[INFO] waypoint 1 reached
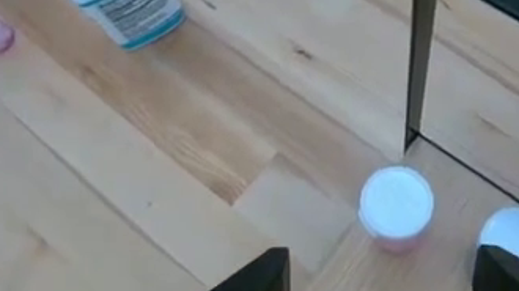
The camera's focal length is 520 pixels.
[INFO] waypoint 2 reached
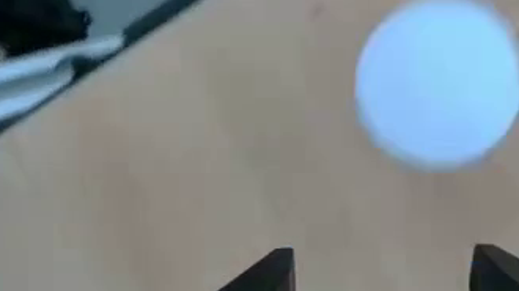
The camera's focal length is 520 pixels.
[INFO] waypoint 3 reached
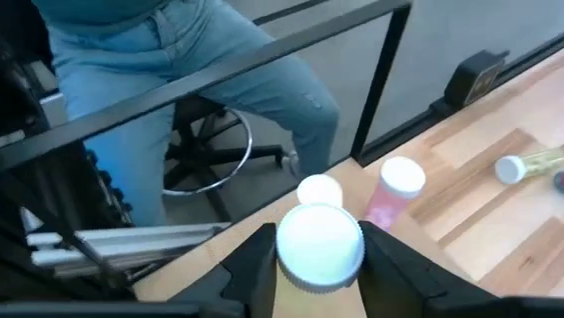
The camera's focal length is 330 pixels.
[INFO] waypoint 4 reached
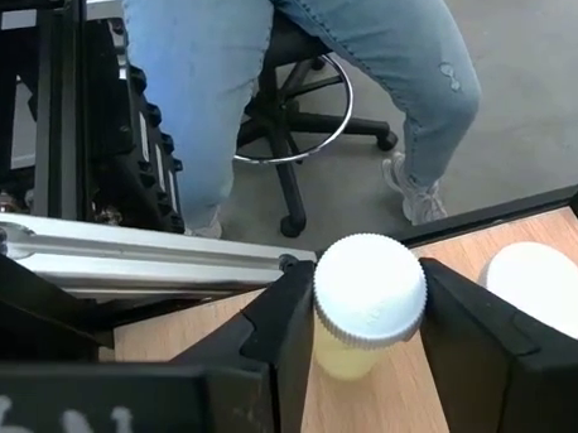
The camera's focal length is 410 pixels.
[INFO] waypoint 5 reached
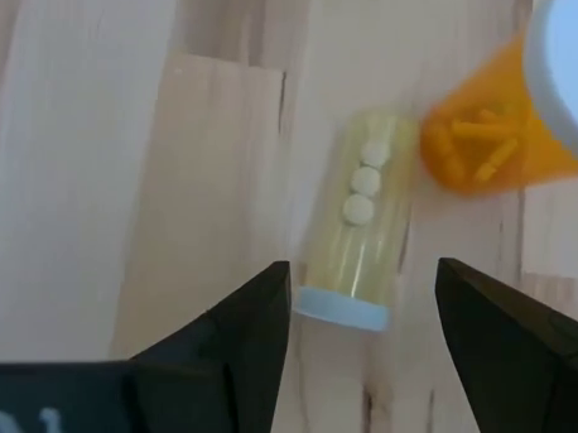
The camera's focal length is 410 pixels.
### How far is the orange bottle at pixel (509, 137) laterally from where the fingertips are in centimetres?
3.3 cm to the right

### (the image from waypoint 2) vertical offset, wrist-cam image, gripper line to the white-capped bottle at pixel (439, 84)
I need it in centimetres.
4.2 cm up

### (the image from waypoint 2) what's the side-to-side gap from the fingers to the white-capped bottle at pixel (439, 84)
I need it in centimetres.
0.6 cm to the right

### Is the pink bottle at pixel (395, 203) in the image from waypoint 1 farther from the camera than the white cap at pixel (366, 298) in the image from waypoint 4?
Yes

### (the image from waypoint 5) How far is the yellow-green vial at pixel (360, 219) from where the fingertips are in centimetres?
3.0 cm

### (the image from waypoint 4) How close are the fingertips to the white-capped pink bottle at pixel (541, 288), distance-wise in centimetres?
4.3 cm

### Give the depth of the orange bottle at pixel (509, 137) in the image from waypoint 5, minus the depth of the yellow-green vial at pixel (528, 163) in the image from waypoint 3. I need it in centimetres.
-23.1 cm

